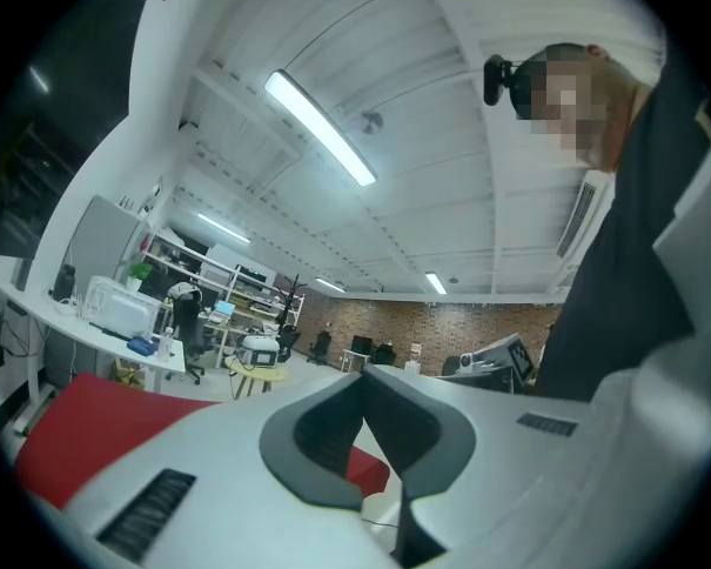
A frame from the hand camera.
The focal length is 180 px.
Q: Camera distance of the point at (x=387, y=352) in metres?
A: Approximately 3.93 m
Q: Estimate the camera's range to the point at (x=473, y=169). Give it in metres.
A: Approximately 1.42 m
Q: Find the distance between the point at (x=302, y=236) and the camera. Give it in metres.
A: Approximately 3.46 m
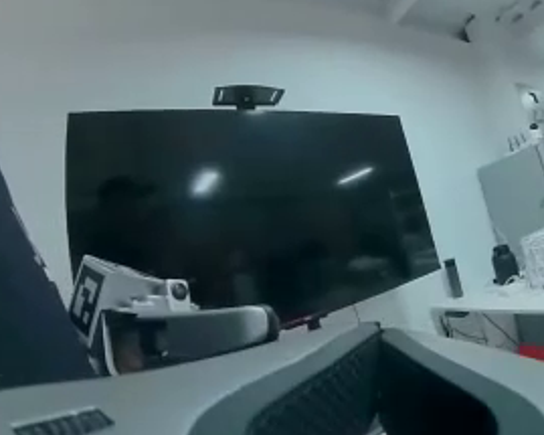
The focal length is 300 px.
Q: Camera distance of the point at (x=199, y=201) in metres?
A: Approximately 0.96 m
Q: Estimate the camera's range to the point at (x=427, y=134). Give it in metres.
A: Approximately 1.73 m
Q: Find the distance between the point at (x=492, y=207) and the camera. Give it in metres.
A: Approximately 1.67 m
